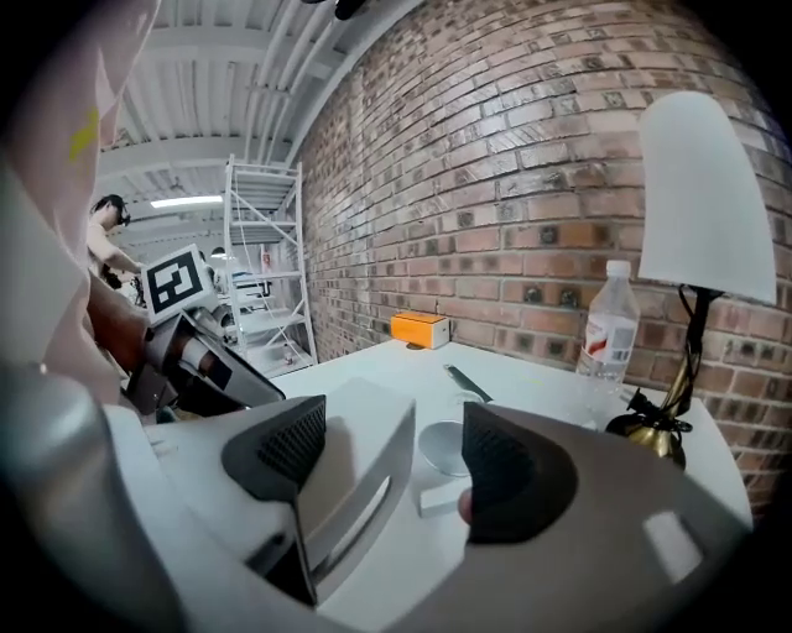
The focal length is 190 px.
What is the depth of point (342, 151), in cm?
83.2
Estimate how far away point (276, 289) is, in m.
2.522
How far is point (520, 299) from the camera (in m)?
0.378
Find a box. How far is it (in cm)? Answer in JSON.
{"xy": [427, 330], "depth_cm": 48.7}
